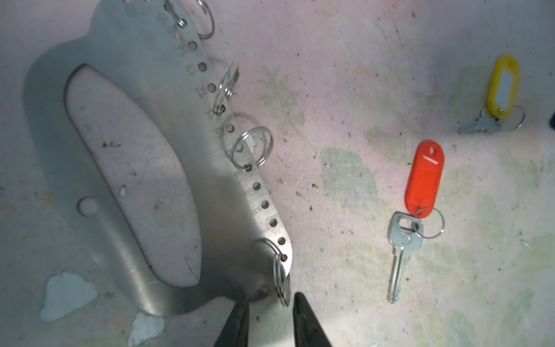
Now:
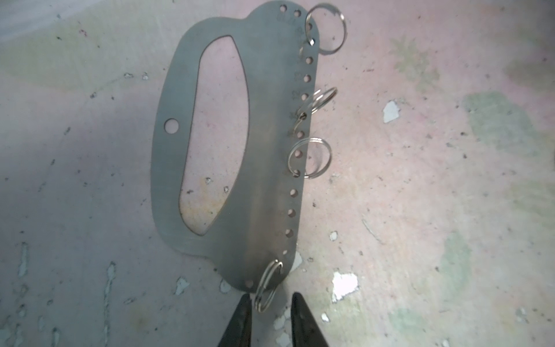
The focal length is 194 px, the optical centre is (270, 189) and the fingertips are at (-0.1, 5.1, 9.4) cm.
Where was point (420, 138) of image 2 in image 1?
[270, 180]
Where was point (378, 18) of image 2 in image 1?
[254, 39]
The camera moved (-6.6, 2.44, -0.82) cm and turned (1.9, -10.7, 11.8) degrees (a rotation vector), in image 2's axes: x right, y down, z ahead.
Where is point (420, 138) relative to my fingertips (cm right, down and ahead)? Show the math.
Same point in image 1: (270, 180)
Lens distortion: small
Without the rotation = (270, 180) rotated by (-1.9, 10.7, -11.8) degrees = (305, 183)
Disparity in x = 305 - 420 = -115 px
Pixels from centre = 305 - 270 = 35 px
Depth = (focal length × move right - pixels from centre × move ahead) / disparity = (194 × (-6.6) - 35 × (-0.82)) / (-115) = (-1280.4 - (-28.7)) / (-115) = -1251.7 / (-115) = 10.9 cm
Right of the camera ≈ 8.5 cm
Down from the camera ≈ -2.7 cm
Offset = (right, down, depth) - fingertips = (8.5, -2.7, 10.9) - (-0.1, 5.1, 9.4) = (8.6, -7.8, 1.5) cm
Between the fingers? no
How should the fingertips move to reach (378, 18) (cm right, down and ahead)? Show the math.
Same point in image 1: (254, 39)
Lens distortion: small
Without the rotation = (254, 39) rotated by (-1.9, 10.7, -11.8) degrees = (261, 53)
Disparity in x = 261 - 378 = -117 px
Pixels from centre = 261 - 270 = -9 px
Depth = (focal length × move right - pixels from centre × move ahead) / disparity = (194 × (-6.6) - (-9) × (-0.82)) / (-117) = (-1280.4 - 7.38) / (-117) = -1287.78 / (-117) = 11.0 cm
Right of the camera ≈ 6.1 cm
Down from the camera ≈ -9.0 cm
Offset = (right, down, depth) - fingertips = (6.1, -9.0, 11.0) - (-0.1, 5.1, 9.4) = (6.2, -14.1, 1.6) cm
Between the fingers? no
